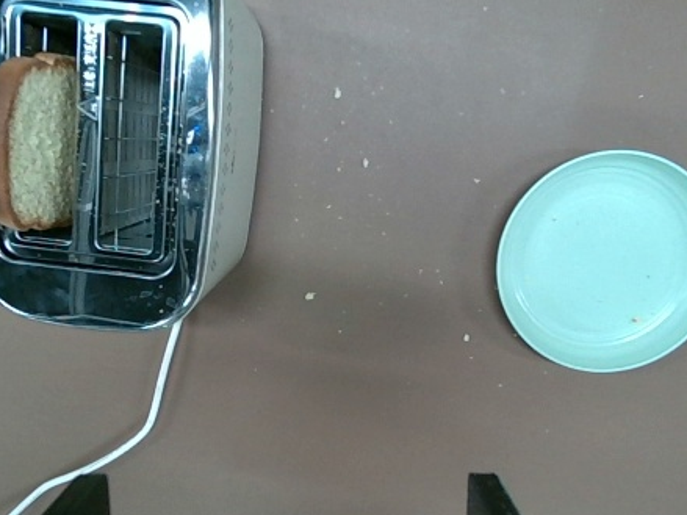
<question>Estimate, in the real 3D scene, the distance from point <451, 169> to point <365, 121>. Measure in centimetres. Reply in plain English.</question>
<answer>Measured in 3D, the distance from point <451, 169> to point <365, 121> is 8.7 cm.</answer>
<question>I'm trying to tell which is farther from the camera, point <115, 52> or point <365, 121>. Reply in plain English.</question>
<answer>Comparing point <365, 121> and point <115, 52>, the more distant object is point <365, 121>.</answer>
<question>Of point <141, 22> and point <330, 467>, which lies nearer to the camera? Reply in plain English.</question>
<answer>Comparing point <141, 22> with point <330, 467>, the nearer to the camera is point <141, 22>.</answer>
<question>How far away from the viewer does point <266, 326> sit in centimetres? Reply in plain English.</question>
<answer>The distance between the lens and point <266, 326> is 57.0 cm.</answer>
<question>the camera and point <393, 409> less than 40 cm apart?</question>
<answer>No</answer>
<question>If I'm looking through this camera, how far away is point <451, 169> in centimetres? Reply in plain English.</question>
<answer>The z-distance from the camera to point <451, 169> is 54.0 cm.</answer>
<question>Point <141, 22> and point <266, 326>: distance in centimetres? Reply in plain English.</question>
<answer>The straight-line distance between point <141, 22> and point <266, 326> is 30.2 cm.</answer>
